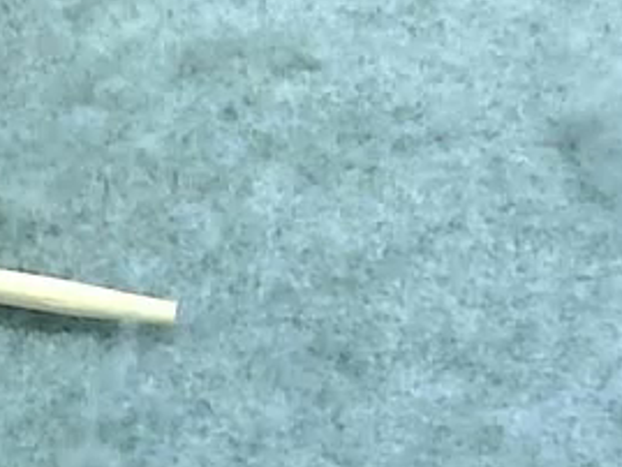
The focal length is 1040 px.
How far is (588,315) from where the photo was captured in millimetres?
186

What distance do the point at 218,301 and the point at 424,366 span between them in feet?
0.119

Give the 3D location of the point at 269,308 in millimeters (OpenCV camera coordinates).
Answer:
(-7, 13, 176)

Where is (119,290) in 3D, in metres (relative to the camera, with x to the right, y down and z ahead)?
(-0.032, 0.009, 0.172)

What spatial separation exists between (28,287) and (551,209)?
9.4 cm

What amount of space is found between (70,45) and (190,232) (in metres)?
0.043

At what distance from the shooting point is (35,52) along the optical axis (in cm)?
19.0

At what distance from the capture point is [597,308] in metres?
0.187

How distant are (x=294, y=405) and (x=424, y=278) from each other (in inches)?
1.32

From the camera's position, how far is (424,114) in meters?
0.199

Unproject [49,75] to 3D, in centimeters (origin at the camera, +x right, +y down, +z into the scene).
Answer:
(-4.7, -2.9, 18.8)

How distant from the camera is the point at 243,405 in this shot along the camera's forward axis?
0.167 meters

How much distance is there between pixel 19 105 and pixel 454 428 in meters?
0.094

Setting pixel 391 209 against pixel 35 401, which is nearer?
pixel 35 401

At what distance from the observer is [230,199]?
0.184m

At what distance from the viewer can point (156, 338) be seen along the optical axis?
169mm

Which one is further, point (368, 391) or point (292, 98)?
point (292, 98)

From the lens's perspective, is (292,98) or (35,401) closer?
(35,401)

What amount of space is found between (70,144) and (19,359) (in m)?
0.041

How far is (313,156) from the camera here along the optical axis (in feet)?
0.627

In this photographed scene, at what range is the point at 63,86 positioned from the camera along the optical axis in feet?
0.616
